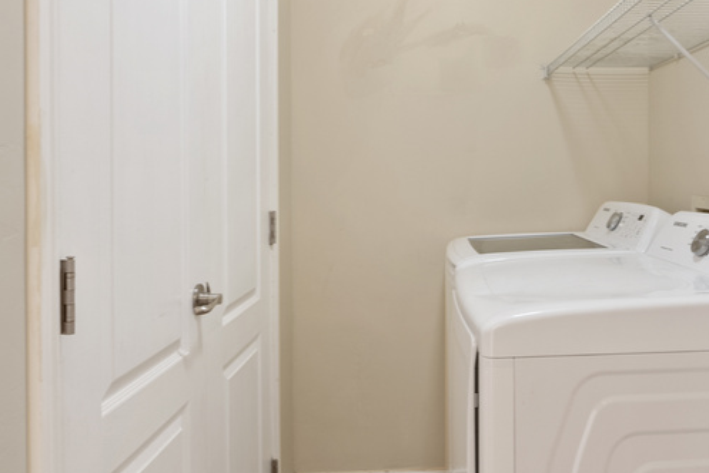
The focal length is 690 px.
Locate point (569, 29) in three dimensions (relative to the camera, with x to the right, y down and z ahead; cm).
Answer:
(82, -79, 248)

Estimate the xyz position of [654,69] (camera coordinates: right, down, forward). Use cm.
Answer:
(114, -63, 244)

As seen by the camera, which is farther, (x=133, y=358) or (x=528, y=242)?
(x=528, y=242)

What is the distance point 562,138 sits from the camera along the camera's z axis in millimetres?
2508

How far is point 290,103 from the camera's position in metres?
2.56

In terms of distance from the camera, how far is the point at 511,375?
124cm

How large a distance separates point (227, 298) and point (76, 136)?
821 millimetres

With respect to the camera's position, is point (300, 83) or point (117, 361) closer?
point (117, 361)

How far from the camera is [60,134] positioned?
101 centimetres

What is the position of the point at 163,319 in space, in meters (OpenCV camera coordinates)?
(-0.35, 0.15, 1.40)

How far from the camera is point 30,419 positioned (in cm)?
98

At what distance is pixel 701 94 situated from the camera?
202 centimetres

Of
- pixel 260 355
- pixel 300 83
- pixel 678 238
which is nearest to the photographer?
pixel 678 238

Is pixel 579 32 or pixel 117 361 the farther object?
pixel 579 32

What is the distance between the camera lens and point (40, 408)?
983 mm

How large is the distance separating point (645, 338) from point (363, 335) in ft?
5.00

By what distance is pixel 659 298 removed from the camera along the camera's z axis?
1.25 meters

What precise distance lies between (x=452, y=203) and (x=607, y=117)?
68 cm

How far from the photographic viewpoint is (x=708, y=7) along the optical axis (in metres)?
1.67

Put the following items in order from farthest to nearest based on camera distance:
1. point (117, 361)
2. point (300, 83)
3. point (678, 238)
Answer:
point (300, 83)
point (678, 238)
point (117, 361)

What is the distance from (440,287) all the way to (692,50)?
1234 mm

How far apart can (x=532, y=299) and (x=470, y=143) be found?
4.18 ft

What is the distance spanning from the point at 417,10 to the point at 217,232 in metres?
1.27
